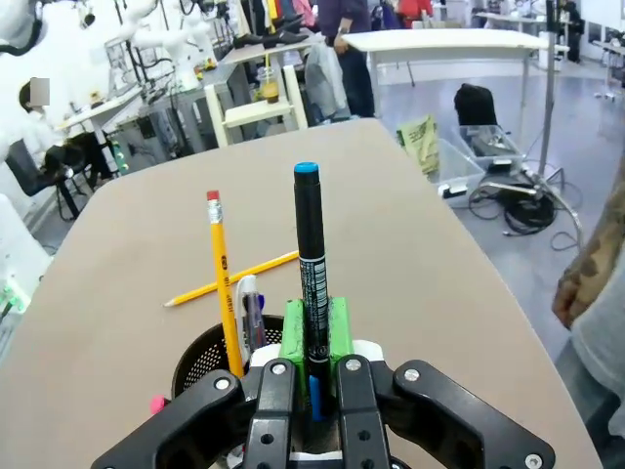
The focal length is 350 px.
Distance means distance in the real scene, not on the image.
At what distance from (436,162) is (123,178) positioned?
187.5 cm

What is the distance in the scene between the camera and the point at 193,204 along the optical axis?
509mm

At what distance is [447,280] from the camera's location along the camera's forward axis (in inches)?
12.28

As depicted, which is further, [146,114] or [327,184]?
[146,114]

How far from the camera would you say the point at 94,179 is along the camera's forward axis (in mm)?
2243

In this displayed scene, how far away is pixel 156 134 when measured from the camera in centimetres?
193.9

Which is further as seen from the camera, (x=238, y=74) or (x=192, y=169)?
(x=238, y=74)

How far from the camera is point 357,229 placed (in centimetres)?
39.6

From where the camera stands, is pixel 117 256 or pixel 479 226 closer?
pixel 117 256

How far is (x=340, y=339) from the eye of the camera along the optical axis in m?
0.115

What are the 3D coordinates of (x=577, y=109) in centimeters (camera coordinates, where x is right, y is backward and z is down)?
(279.0, -281.4, -139.2)

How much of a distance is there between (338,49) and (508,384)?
2.229 meters

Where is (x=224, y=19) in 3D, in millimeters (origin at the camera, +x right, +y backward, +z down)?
(-843, -2829, -2110)

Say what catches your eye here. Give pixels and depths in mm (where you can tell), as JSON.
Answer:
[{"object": "held pen", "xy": [310, 245], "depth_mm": 114}, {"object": "red-erasered pencil", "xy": [222, 278]}, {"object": "holder", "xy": [207, 359], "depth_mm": 191}, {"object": "pale pen", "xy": [251, 306]}]

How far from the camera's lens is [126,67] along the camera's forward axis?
218.3cm

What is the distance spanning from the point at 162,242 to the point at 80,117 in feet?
6.351

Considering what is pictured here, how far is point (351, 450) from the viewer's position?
0.233 feet

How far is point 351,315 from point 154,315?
204 millimetres
